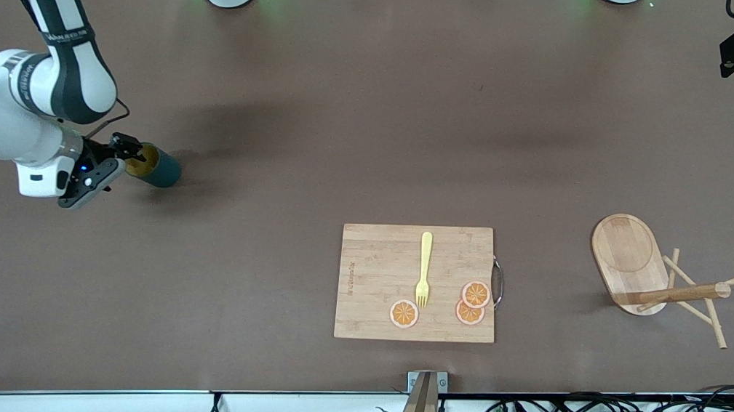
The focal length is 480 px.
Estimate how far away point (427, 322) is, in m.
0.985
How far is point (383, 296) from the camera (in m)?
1.010
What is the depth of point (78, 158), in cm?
85.0
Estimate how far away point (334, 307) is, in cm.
101.0
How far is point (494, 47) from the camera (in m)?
1.234
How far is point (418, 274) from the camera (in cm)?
101.9
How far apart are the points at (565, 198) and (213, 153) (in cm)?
83.0
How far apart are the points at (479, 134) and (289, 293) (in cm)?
56.1
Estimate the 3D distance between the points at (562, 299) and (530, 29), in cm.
68.0
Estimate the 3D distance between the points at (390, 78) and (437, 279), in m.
0.508
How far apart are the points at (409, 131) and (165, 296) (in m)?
0.646
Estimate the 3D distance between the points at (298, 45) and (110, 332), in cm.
77.2
